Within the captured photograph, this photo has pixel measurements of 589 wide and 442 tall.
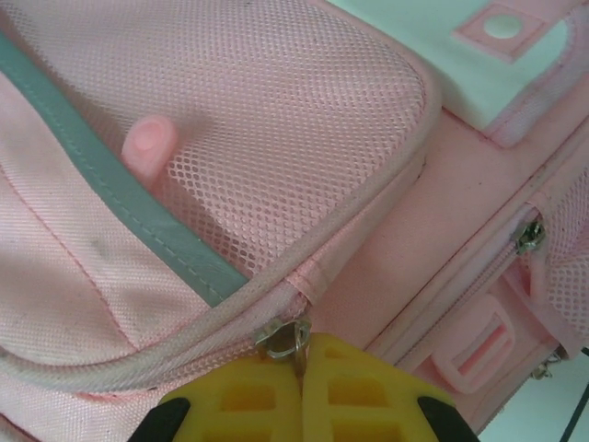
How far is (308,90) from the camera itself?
0.108 m

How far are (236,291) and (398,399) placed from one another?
3.8 centimetres

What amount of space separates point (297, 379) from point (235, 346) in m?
0.017

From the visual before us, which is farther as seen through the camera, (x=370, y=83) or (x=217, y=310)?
(x=370, y=83)

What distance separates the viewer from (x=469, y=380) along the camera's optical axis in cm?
10.9

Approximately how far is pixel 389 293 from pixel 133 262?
0.065 m

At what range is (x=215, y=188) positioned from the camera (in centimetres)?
9.1

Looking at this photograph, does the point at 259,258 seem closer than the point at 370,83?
Yes

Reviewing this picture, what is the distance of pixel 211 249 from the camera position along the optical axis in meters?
0.086

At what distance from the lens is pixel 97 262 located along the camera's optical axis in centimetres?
9.2

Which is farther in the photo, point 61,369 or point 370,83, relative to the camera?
point 370,83

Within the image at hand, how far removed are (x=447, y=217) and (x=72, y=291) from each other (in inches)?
3.89

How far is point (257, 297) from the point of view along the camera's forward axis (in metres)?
0.079

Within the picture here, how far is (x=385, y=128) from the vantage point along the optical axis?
0.322ft

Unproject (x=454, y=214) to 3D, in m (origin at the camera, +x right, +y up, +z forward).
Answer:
(0.043, 0.003, 0.098)

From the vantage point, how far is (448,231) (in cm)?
9.6

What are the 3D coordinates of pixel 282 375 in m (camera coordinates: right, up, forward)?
(-0.002, -0.030, 0.072)

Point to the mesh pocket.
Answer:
[277, 137]
